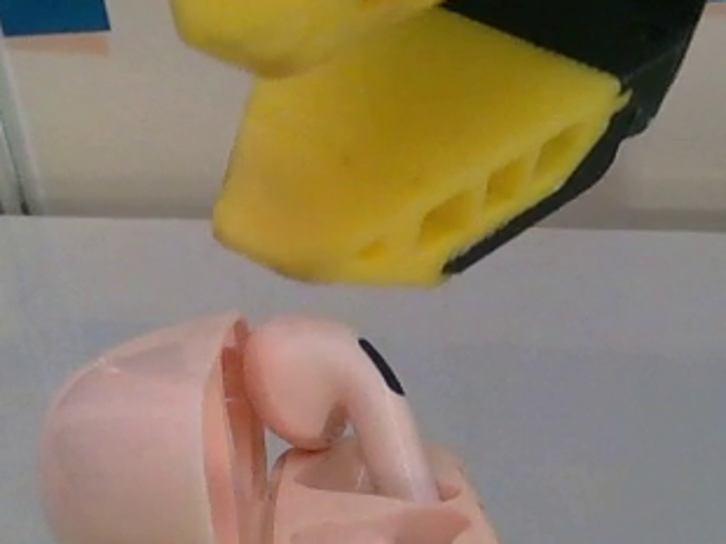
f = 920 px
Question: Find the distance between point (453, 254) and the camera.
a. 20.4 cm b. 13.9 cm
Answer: b

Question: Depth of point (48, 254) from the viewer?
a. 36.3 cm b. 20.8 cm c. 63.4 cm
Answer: c

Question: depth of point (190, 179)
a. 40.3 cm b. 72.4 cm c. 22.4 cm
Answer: b

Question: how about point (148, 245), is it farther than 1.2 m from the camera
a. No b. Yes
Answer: a

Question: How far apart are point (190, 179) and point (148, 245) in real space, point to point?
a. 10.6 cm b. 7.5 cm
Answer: a

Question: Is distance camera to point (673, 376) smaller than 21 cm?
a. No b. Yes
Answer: a

